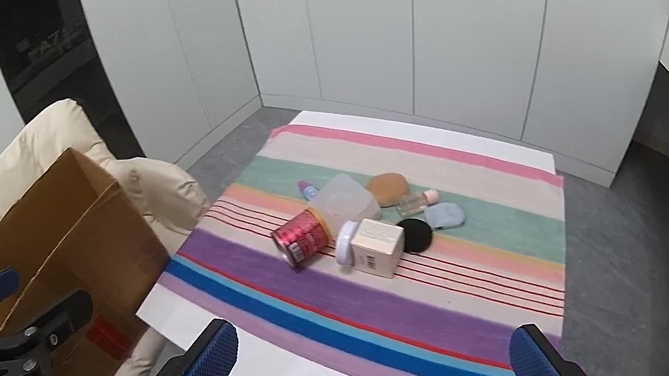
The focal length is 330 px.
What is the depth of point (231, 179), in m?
1.287
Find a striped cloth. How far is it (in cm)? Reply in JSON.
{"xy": [427, 332], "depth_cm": 35.2}
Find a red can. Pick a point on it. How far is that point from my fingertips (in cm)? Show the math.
Where the fingertips would meet: at (374, 319), depth ~ 12.9 cm
Red can: at (300, 237), depth ~ 39.3 cm
Ahead = object depth - fingertip depth = 39.3 - 12.9 = 26.4 cm
Right of the fingertips ~ -8.8 cm
Down from the fingertips ~ -2.7 cm
Distance = sqrt(ahead**2 + right**2 + down**2) = sqrt(26.4**2 + (-8.8)**2 + (-2.7)**2) = 28.0 cm
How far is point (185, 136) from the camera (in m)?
1.293
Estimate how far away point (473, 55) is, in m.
1.026
